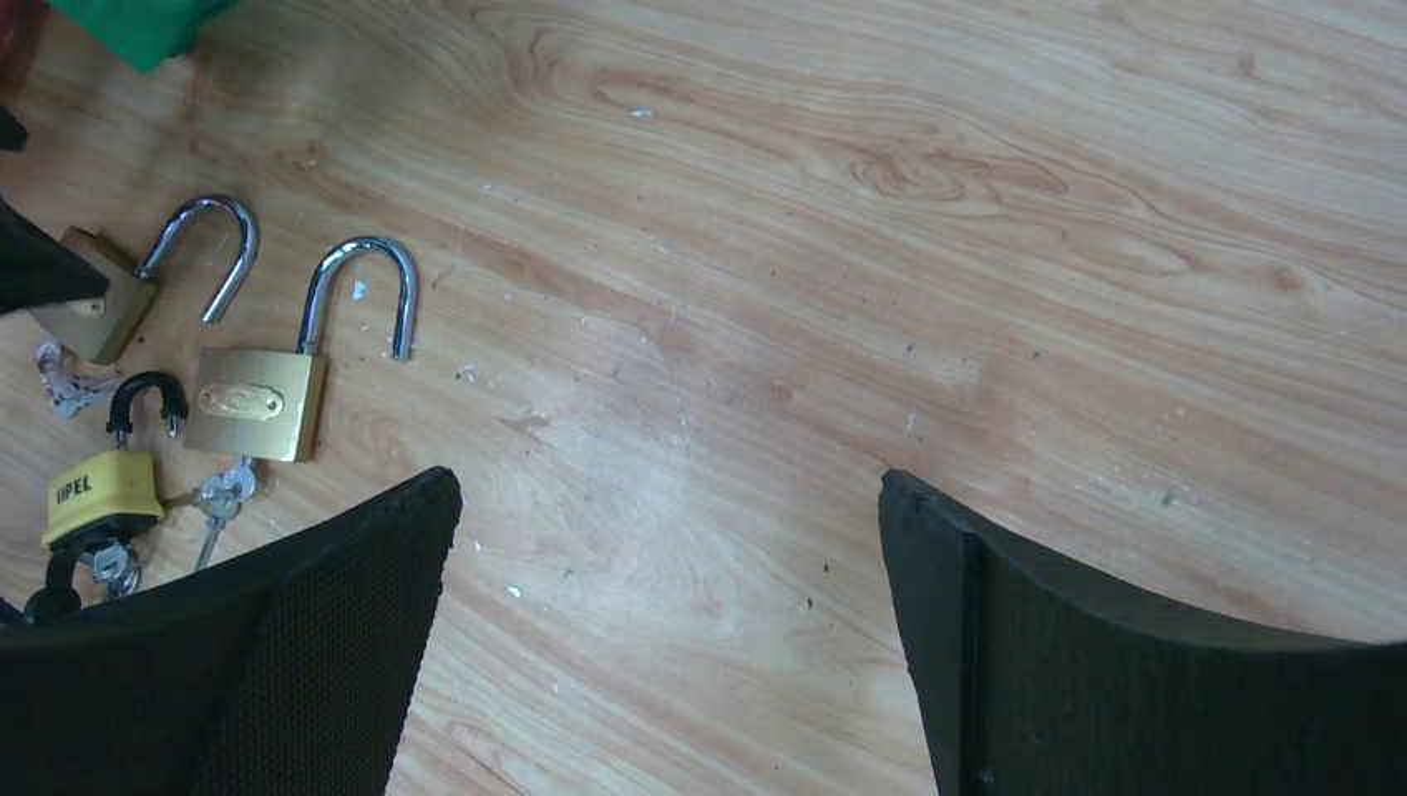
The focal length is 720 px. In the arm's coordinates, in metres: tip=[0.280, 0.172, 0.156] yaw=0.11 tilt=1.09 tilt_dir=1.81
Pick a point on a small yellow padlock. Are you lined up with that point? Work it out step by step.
Small yellow padlock: at (103, 495)
Where the gripper would land if lowered vertically: (765, 515)
Error right in the image ≈ -0.305 m
Error up in the image ≈ 0.009 m
Image right, in the arm's axes = (cos(yaw), sin(yaw)) = (cos(0.11), sin(0.11)) = (0.994, 0.110)
Image up, in the arm's axes = (-sin(yaw), cos(yaw)) = (-0.110, 0.994)
Move = error right · image right + error up · image up = -0.305 · (0.994, 0.110) + 0.009 · (-0.110, 0.994) = (-0.304, -0.025) m
Target = tip + move = (0.280, 0.172) + (-0.304, -0.025) = (-0.024, 0.147) m
Distance to move = √((-0.304)² + (-0.025)²) = 0.305 m
Lined up (within 0.02 m)? 0.305 ≥ 0.02, so no
